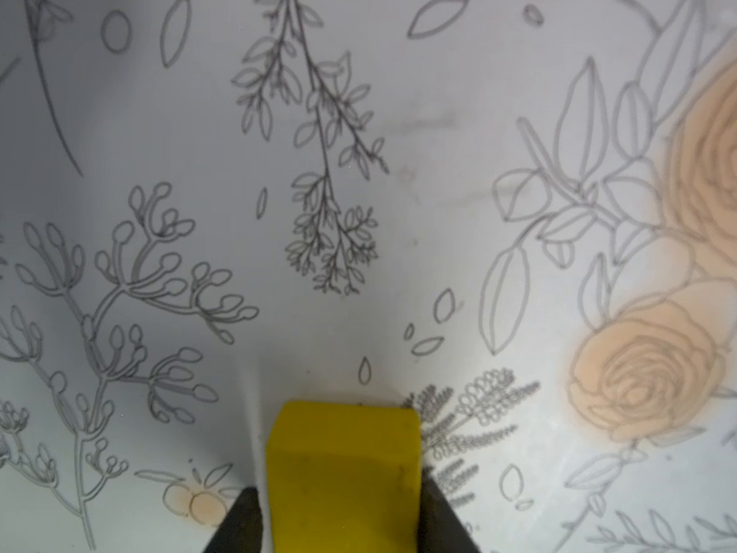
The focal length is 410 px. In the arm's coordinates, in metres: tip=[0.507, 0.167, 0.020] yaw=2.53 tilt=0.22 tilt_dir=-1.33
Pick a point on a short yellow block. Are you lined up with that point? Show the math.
Short yellow block: pixel (342, 451)
Where the gripper would land: (336, 509)
Error right in the image ≈ 0.002 m
Error up in the image ≈ 0.022 m
Image right, in the arm's axes = (cos(yaw), sin(yaw)) = (cos(2.53), sin(2.53)) = (-0.819, 0.574)
Image up, in the arm's axes = (-sin(yaw), cos(yaw)) = (-0.574, -0.819)
Move = error right · image right + error up · image up = 0.002 · (-0.819, 0.574) + 0.022 · (-0.574, -0.819) = (-0.014, -0.017) m
Target = tip + move = (0.507, 0.167) + (-0.014, -0.017) = (0.493, 0.150) m
Length of the move = √((-0.014)² + (-0.017)²) = 0.022 m
Lined up (within 0.02 m)? 0.022 ≥ 0.02, so no
